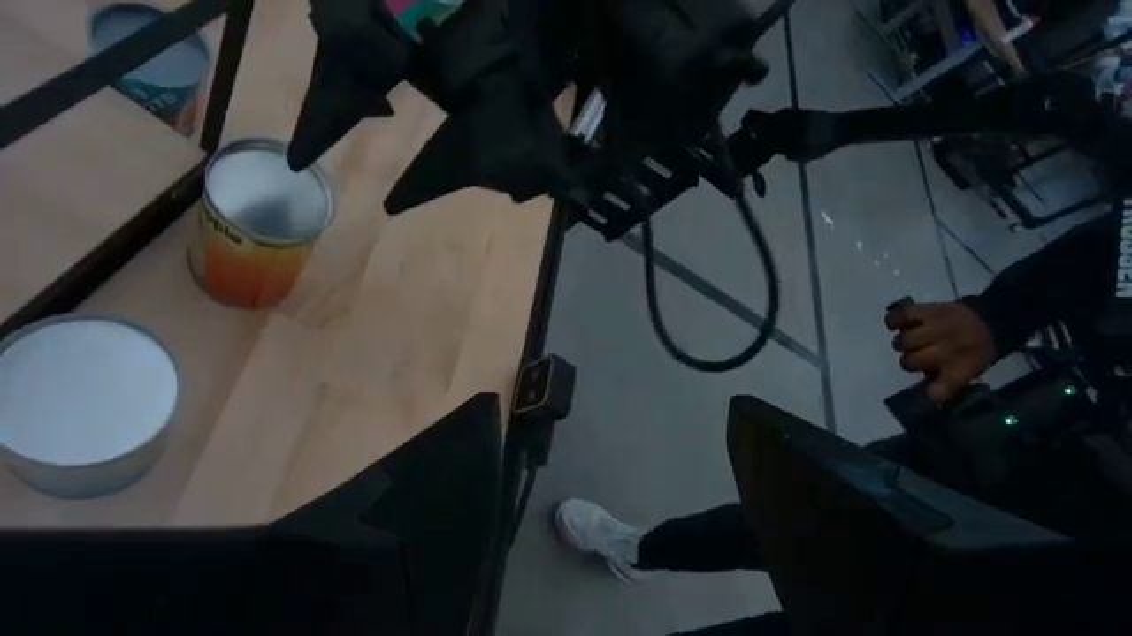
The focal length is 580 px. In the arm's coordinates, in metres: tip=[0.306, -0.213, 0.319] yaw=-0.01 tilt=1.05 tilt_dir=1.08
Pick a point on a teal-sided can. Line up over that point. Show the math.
Teal-sided can: pixel (163, 85)
Spot straight below the gripper: (236, 575)
Offset right in the image: about -0.128 m
Offset up in the image: about 0.269 m
Image right, in the arm's axes = (cos(yaw), sin(yaw)) = (cos(-0.01), sin(-0.01)) = (1.000, -0.010)
Image up, in the arm's axes = (-sin(yaw), cos(yaw)) = (0.010, 1.000)
Move = offset right * image right + offset up * image up = -0.128 * (1.000, -0.010) + 0.269 * (0.010, 1.000) = (-0.125, 0.270) m
Goal = tip + move = (0.306, -0.213) + (-0.125, 0.270) = (0.181, 0.057) m
Length of the move = sqrt((-0.125)^2 + 0.270^2) = 0.298 m
Lined up already (within 0.02 m)? 0.298 >= 0.02, so no
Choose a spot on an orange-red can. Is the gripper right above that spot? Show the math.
Orange-red can: pixel (266, 211)
Spot straight below the gripper: (236, 575)
Offset right in the image: about -0.054 m (measured parallel to the ground, though from here the point appears right of the landing spot)
Offset up in the image: about 0.177 m
Image right, in the arm's axes = (cos(yaw), sin(yaw)) = (cos(-0.01), sin(-0.01)) = (1.000, -0.010)
Image up, in the arm's axes = (-sin(yaw), cos(yaw)) = (0.010, 1.000)
Move = offset right * image right + offset up * image up = -0.054 * (1.000, -0.010) + 0.177 * (0.010, 1.000) = (-0.052, 0.178) m
Goal = tip + move = (0.306, -0.213) + (-0.052, 0.178) = (0.254, -0.035) m
Length of the move = sqrt((-0.052)^2 + 0.178^2) = 0.185 m
Lined up (within 0.02 m)? 0.185 >= 0.02, so no
